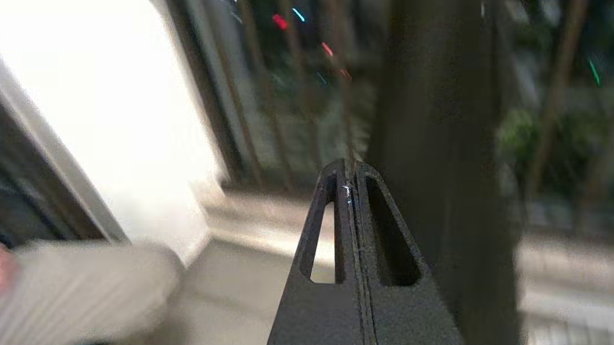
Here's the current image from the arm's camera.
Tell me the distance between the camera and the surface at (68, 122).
About 106.4 centimetres from the camera.

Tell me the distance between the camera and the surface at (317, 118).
About 115.6 centimetres from the camera.

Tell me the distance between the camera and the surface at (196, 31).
About 117.1 centimetres from the camera.

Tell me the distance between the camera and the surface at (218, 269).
About 155.3 centimetres from the camera.

